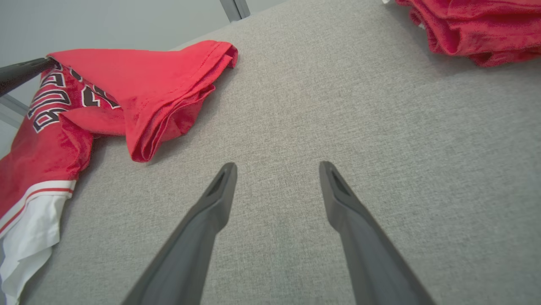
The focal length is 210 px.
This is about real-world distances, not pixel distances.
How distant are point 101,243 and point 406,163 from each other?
0.275 m

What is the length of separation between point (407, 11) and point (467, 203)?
217 mm

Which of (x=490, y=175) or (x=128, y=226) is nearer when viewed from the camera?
(x=490, y=175)

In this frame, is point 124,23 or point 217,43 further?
point 124,23

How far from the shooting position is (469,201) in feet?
0.417

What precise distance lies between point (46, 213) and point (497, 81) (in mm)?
439

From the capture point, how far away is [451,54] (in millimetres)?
151

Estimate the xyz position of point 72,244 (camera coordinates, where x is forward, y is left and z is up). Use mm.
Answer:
(205, 203, -96)

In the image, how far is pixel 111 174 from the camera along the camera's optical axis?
23.1 centimetres

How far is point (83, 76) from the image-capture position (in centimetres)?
24.9

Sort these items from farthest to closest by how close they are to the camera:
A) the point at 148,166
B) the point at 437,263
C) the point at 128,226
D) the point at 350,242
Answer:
1. the point at 148,166
2. the point at 128,226
3. the point at 437,263
4. the point at 350,242

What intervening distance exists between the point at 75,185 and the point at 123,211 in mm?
102

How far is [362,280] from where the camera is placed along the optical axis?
0.198 ft

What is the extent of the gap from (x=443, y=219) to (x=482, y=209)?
0.078 feet

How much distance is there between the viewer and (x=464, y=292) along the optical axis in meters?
0.112

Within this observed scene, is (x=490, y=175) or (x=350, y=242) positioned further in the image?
(x=490, y=175)

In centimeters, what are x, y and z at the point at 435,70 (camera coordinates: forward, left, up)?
(17.5, -14.4, 7.0)

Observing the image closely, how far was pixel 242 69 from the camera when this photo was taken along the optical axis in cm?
25.6

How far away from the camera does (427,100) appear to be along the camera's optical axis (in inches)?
6.46

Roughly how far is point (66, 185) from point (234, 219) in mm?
209

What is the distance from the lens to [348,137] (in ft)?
0.554

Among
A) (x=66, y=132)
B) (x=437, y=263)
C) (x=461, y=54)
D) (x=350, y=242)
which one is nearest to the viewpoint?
(x=350, y=242)

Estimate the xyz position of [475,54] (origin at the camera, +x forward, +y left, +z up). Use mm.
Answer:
(165, -171, 81)
